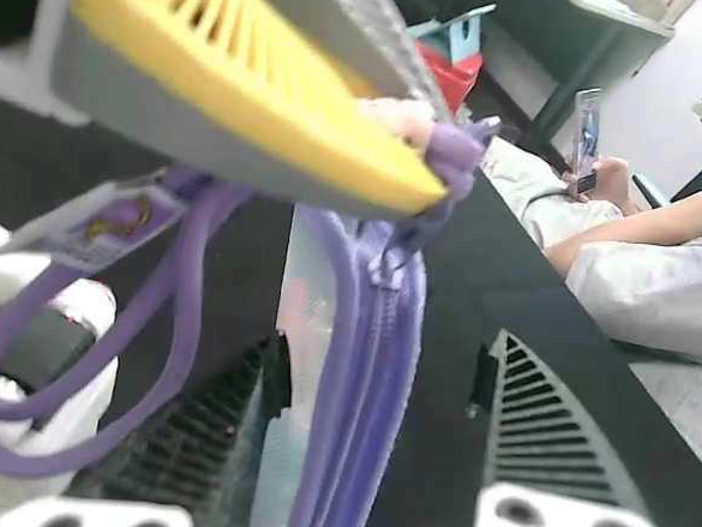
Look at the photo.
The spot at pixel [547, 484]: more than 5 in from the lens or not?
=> no
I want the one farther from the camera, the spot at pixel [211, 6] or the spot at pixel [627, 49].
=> spot at pixel [627, 49]
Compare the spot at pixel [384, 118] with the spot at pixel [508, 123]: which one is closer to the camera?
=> spot at pixel [384, 118]
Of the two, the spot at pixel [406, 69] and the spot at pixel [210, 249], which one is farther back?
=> spot at pixel [210, 249]
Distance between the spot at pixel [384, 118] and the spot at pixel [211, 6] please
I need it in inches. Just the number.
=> 1.6
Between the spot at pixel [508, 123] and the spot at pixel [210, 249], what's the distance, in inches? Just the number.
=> 108.8
